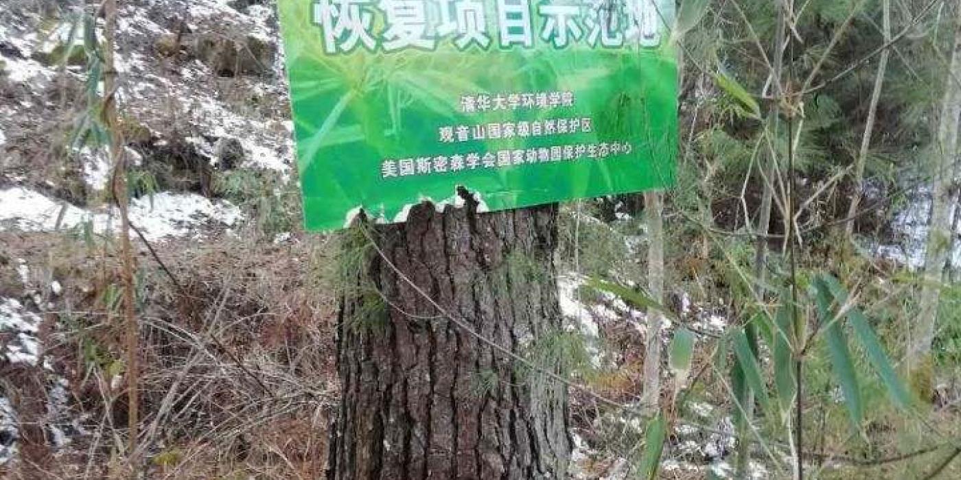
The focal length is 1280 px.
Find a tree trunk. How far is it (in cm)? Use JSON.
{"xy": [656, 295], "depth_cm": 344.4}
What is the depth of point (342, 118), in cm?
292.1
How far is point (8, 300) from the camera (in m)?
5.080
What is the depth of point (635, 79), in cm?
331.7
